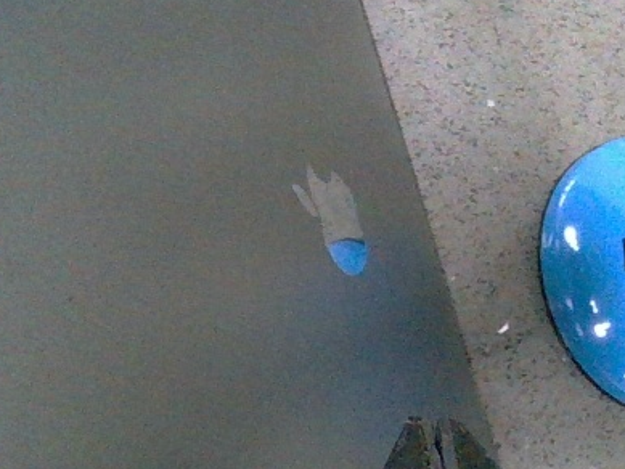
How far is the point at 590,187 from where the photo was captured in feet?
0.967

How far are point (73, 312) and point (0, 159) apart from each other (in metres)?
0.027

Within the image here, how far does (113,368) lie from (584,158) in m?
0.264

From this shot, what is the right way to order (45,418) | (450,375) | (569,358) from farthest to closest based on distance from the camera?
(569,358) → (450,375) → (45,418)

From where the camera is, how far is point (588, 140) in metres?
0.320

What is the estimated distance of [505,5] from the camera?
1.079 feet

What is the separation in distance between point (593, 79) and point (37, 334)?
0.314 meters

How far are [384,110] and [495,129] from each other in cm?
6.2

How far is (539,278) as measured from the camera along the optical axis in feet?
0.946

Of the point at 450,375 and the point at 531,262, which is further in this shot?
the point at 531,262

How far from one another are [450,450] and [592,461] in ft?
0.740

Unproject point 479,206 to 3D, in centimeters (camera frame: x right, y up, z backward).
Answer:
(7.7, 1.3, -29.0)

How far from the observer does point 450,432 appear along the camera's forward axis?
0.088 metres

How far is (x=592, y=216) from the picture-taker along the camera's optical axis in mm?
288

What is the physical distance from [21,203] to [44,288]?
0.048 ft

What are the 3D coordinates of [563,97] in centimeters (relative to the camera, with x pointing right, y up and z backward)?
(12.8, 7.0, -32.3)

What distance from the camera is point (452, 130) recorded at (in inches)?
11.71

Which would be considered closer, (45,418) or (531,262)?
(45,418)

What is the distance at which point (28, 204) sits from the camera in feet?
0.359

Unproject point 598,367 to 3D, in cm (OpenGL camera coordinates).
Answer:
(12.8, -5.9, -27.3)

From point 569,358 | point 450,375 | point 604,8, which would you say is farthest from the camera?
point 604,8

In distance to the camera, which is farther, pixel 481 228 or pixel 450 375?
pixel 481 228

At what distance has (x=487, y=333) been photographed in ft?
0.894
